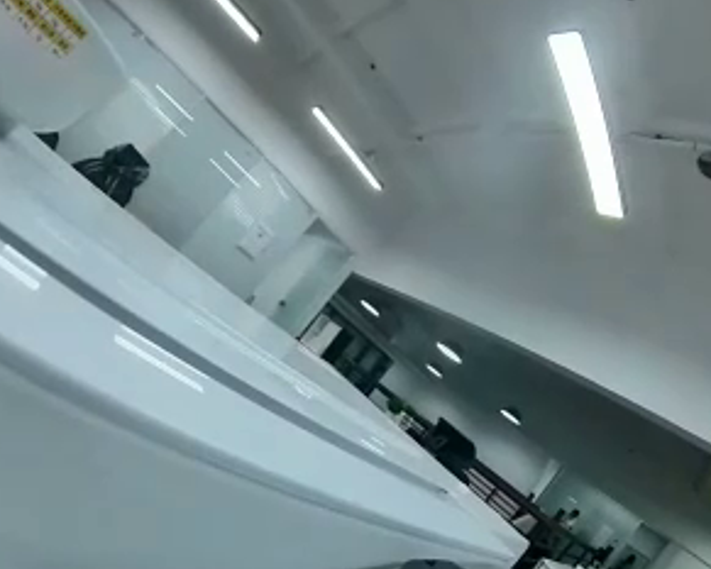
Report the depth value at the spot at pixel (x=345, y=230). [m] Roughly 5.939 meters.
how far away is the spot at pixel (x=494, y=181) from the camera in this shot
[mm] Estimated at 4121 millimeters.
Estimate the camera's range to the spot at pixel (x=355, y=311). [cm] That's 572.7 centimeters.
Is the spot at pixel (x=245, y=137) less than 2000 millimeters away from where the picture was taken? no
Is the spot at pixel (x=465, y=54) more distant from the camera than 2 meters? yes
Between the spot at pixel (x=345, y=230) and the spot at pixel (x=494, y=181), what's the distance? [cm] ~252.3 centimeters
